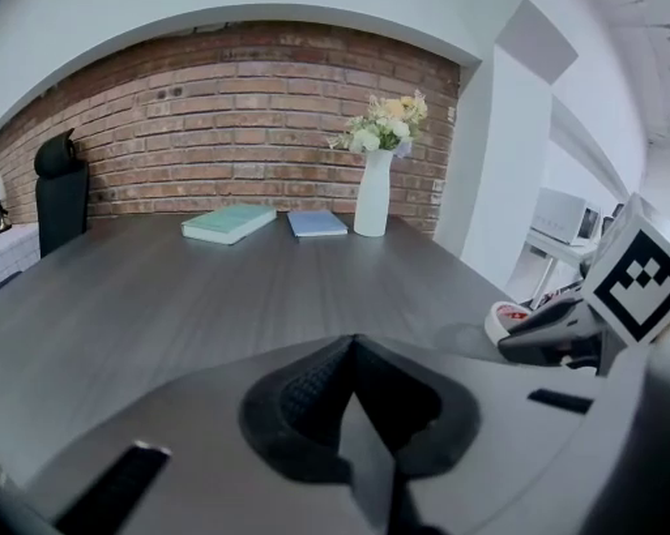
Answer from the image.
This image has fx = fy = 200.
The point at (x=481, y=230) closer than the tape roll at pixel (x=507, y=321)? No.
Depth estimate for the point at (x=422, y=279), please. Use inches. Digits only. 14.1
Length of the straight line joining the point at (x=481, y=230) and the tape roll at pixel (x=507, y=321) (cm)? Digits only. 55.0
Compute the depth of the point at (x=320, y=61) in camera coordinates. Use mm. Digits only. 443
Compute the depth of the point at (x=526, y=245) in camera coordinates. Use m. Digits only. 0.928
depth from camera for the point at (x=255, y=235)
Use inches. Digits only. 19.3
